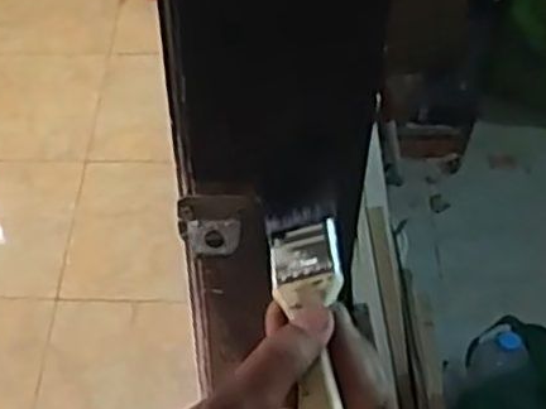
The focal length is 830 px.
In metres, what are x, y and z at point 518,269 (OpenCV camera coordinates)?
(0.496, 0.133, 1.736)

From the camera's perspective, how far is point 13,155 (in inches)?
74.91

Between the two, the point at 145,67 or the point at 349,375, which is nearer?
the point at 349,375

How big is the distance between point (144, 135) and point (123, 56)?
0.997 feet

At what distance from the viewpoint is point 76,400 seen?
1.56 metres

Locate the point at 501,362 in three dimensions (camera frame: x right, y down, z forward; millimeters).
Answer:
(349, 245, 1309)

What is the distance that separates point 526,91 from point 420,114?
290 millimetres

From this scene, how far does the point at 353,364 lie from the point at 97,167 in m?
1.60

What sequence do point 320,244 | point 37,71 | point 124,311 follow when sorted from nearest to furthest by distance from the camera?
1. point 320,244
2. point 124,311
3. point 37,71

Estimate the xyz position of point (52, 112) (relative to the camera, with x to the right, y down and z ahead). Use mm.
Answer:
(-547, -228, 2017)

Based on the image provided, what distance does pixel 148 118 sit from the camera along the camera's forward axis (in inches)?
79.22

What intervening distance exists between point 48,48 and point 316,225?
1.89 metres

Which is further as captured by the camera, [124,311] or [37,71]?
[37,71]

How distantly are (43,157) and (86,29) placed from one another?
1.520 ft

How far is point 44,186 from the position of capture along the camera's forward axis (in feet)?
6.09

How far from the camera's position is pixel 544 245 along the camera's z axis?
1.77 meters

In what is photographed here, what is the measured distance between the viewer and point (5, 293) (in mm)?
1694

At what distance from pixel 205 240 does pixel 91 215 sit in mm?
1398

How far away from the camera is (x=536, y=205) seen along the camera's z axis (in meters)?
1.83

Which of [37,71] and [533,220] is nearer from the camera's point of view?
[533,220]

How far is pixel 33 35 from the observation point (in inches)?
85.96

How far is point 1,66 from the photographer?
82.98 inches

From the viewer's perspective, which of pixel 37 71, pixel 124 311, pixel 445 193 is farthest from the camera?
pixel 37 71
